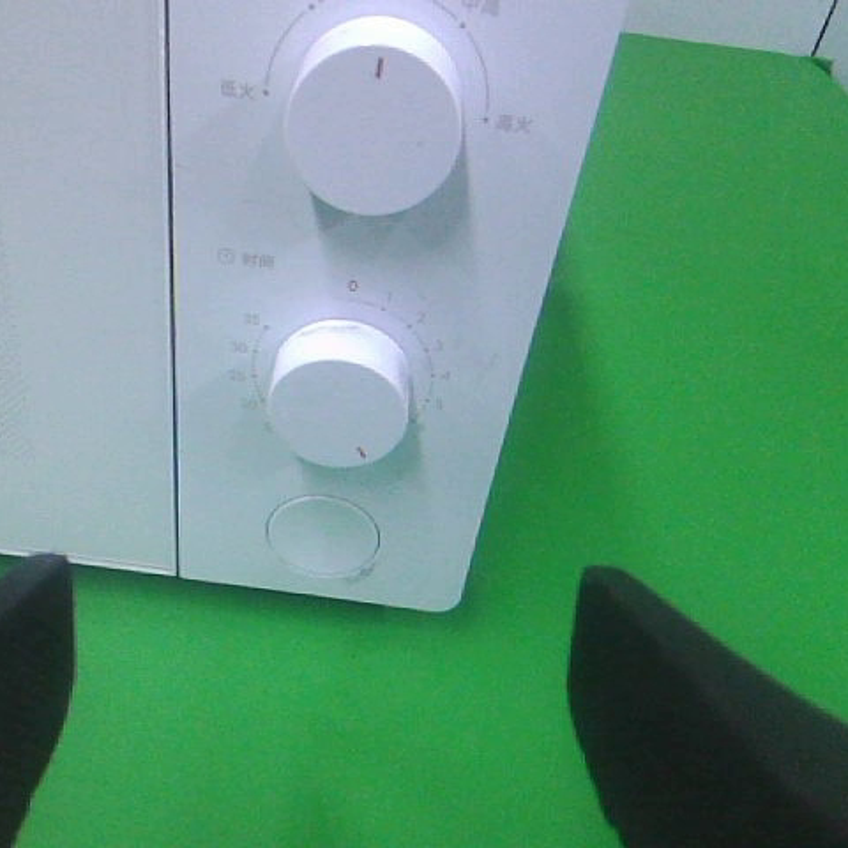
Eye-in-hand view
If this photo were rotated 180 degrees, which would then sit nearer the top edge, the round button at (325, 537) or the white round plastic knob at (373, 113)?
the round button
If the white round plastic knob and the round button at (325, 537) swapped places, would the white round plastic knob look smaller to the camera afterward?
yes
Which direction should the round button at (325, 537) be pushed, away from the camera or toward the camera, so it ends up the same distance from the lens as the white round plastic knob?
toward the camera
